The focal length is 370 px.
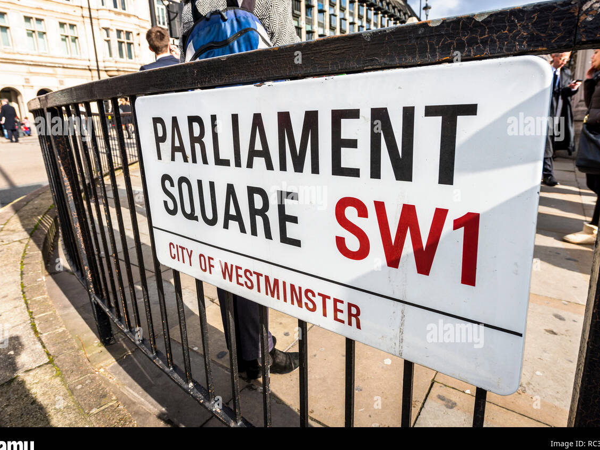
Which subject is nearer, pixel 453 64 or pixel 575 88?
pixel 453 64

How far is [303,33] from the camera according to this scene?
44529 mm

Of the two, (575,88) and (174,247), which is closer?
(174,247)

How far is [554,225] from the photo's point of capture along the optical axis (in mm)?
4316

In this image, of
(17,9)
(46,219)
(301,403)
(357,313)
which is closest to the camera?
(357,313)

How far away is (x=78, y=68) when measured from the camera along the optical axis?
3009 cm

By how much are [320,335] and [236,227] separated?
151 centimetres

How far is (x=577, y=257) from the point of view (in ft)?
11.3

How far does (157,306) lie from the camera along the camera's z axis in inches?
116

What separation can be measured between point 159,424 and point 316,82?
174 cm

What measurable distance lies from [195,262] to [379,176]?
0.82 meters

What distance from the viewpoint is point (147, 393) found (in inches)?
78.7

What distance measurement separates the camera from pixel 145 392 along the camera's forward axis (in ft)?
6.59

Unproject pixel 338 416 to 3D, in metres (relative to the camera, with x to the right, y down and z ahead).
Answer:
(0.18, 0.92, 1.78)

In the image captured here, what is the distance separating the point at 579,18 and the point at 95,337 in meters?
2.94

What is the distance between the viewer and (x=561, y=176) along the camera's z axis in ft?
22.7

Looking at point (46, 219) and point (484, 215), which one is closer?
point (484, 215)

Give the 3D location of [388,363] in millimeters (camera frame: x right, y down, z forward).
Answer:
(509, 798, 2131)

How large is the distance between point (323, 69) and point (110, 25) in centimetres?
3839

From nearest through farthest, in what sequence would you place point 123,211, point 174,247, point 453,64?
1. point 453,64
2. point 174,247
3. point 123,211

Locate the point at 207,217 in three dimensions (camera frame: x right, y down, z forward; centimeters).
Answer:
(-31, -2, 123)

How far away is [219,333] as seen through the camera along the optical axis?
2.53 meters

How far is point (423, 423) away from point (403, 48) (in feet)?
5.46
